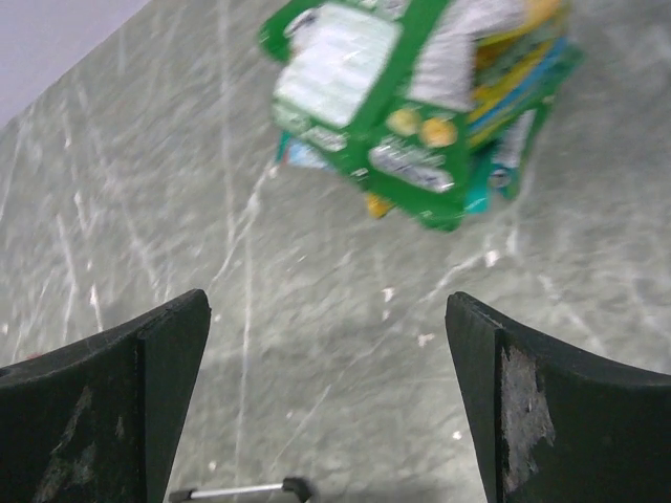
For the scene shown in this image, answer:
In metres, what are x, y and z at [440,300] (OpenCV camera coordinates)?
(0.069, 0.036, 0.291)

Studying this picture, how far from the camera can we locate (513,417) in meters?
0.093

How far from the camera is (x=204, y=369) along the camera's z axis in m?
0.377

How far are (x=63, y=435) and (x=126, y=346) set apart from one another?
0.024 meters

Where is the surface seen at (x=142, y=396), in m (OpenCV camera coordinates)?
(-0.047, 0.035, 0.096)

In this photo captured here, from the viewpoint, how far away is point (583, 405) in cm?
6.8

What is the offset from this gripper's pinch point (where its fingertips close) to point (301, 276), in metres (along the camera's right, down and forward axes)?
(-0.032, 0.006, 0.191)

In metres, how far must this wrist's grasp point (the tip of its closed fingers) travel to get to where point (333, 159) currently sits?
0.110

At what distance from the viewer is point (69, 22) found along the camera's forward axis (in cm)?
44.8

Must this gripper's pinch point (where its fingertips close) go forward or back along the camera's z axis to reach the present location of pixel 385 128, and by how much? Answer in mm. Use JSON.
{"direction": "forward", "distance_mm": 61}

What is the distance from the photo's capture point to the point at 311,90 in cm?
23.2

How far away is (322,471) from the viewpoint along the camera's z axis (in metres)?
0.320

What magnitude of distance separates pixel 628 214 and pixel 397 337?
6.60 inches

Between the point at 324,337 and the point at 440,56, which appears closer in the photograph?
the point at 440,56

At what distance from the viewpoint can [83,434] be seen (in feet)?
0.241

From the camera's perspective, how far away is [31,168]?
0.521 meters

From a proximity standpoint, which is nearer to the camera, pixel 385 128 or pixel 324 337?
pixel 385 128

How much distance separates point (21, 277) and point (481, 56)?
58.1 centimetres

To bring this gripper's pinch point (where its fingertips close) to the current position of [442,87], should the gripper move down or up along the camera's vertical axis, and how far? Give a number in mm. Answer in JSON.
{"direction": "up", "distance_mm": 90}

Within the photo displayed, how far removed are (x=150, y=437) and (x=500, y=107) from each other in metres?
0.206

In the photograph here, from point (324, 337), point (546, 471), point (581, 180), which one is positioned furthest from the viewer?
point (324, 337)

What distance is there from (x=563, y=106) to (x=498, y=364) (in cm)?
23.0

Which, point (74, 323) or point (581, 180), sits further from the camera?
point (74, 323)

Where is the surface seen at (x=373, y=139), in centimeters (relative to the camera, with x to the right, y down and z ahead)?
(1.6, -5.6, 21.4)

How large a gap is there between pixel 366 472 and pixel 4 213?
565mm

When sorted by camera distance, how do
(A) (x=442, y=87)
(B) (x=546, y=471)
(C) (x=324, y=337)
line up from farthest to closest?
(C) (x=324, y=337), (A) (x=442, y=87), (B) (x=546, y=471)

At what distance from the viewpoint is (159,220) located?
0.415m
